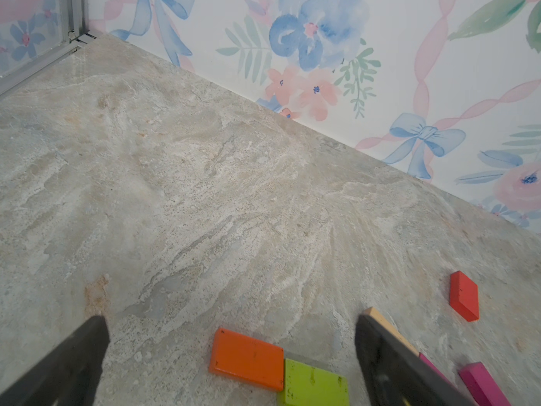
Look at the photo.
- What planar nudge makes the fingers point straight at the orange block?
a) right: 0.011m and down: 0.130m
b) right: 0.011m and up: 0.130m
- a) right: 0.011m and down: 0.130m
- How much does the wrist need to advance for the fingertips to be even with the orange block?
a) 0.064m
b) 0.033m
- a) 0.064m
